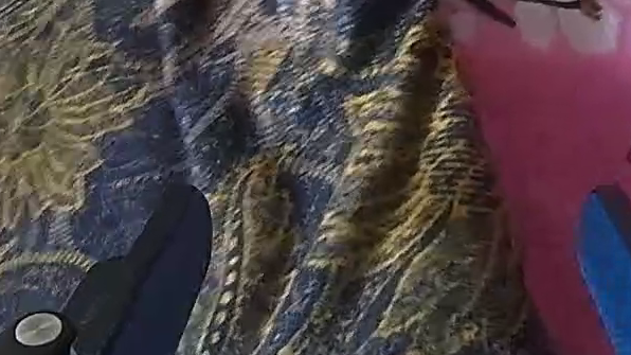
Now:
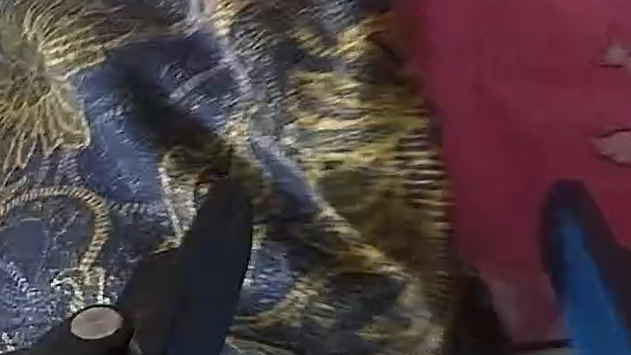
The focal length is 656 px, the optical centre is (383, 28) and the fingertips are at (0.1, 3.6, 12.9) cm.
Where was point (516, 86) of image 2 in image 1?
[541, 179]
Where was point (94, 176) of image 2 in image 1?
[90, 240]
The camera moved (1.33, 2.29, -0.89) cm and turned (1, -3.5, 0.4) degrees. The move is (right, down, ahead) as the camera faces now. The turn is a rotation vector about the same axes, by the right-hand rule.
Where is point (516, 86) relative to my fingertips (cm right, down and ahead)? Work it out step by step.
Match in image 1: (541, 179)
Lens distortion: small
With the camera's turn undone = (541, 179) rotated by (-1, 3.5, -0.4) degrees = (586, 193)
Disparity in y = 193 - 86 = 107 px
Pixels from centre = 193 - 28 = 165 px
Depth = (focal length · move down - pixels from centre · move ahead) / disparity = (656 · 2.29 - 165 · (-0.89)) / 107 = (1502.24 - (-146.85)) / 107 = 1649.09 / 107 = 15.4 cm
Right of the camera = (x - centre x) · depth / focal length = (516 - 383) · 15.4 / 656 = 3.1 cm
Down from the camera = (y - centre y) · depth / focal length = (86 - 28) · 15.4 / 656 = 1.4 cm
From the fingertips = (right, down, depth) - fingertips = (3.1, 1.4, 15.4) - (0.1, 3.6, 12.9) = (3.0, -2.2, 2.5) cm
If I closed now, would that point be between the fingertips? no
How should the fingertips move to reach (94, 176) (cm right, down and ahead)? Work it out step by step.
Match in image 1: (90, 240)
Lens distortion: too large to triangulate
Estimated depth ≈ 17.5 cm
Right of the camera ≈ -8.4 cm
Down from the camera ≈ 4.3 cm
From the fingertips = (right, down, depth) - fingertips = (-8.4, 4.3, 17.5) - (0.1, 3.6, 12.9) = (-8.5, 0.7, 4.6) cm
If I closed now, would that point be between the fingertips? no
